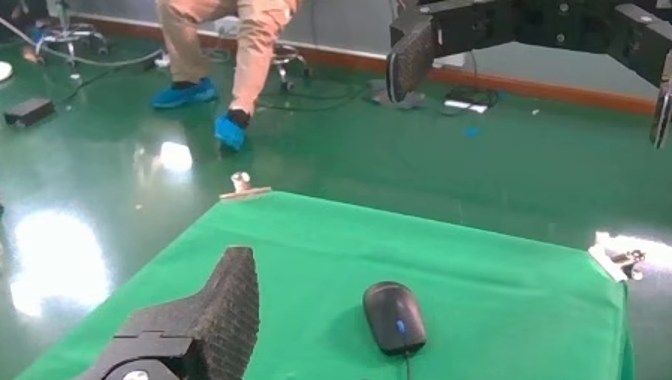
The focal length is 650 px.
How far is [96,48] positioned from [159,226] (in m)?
1.991

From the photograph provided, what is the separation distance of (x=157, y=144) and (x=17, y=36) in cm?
170.4

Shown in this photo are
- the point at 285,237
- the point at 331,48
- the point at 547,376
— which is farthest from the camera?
the point at 331,48

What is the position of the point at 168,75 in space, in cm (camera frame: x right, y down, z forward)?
(-84.5, -58.5, 355.1)

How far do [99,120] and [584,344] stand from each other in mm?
2779

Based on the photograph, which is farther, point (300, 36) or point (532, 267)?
point (300, 36)

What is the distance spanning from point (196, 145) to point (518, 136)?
54.39 inches

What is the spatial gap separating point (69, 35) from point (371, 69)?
172.3 centimetres

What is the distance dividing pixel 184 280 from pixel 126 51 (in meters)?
3.315

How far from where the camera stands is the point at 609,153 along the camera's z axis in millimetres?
2649

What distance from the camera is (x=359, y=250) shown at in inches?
33.26

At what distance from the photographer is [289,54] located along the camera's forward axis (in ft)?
12.071

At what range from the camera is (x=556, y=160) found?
8.585 feet

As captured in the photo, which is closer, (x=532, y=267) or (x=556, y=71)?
(x=532, y=267)

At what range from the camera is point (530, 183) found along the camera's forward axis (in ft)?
8.098

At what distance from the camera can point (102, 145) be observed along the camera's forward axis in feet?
9.422

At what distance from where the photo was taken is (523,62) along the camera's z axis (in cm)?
314.5

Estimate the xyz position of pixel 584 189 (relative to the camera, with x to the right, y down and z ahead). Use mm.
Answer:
(961, -5, 2420)

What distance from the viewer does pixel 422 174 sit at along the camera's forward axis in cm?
256.8

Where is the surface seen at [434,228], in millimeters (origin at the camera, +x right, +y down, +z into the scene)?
(136, 52, 880)

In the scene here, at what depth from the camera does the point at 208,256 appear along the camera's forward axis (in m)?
0.857

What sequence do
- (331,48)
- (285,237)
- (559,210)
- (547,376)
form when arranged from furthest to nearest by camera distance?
(331,48)
(559,210)
(285,237)
(547,376)
